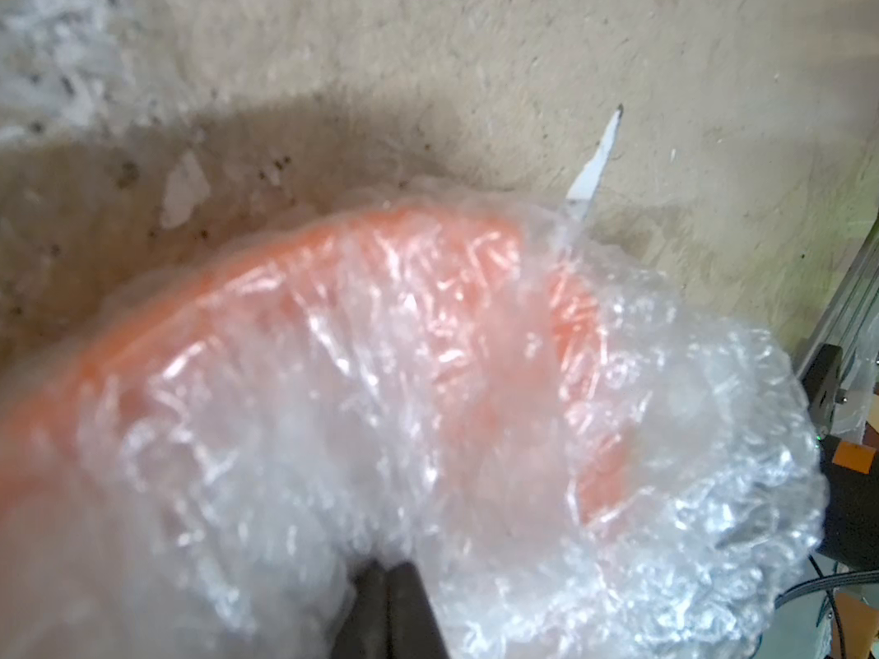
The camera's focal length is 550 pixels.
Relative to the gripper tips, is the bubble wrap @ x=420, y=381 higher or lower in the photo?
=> The bubble wrap @ x=420, y=381 is higher in the photo.
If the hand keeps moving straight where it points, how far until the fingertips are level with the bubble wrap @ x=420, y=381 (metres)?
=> Roughly 0.015 metres ahead of the tips.
